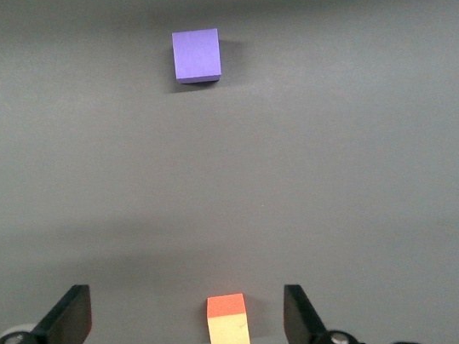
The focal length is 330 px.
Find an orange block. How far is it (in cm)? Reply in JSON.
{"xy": [227, 318], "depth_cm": 51.4}
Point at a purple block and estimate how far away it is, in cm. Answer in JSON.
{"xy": [197, 60], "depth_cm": 44.6}
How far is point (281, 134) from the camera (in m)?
0.514
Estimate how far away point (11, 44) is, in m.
0.499
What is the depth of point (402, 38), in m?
0.486
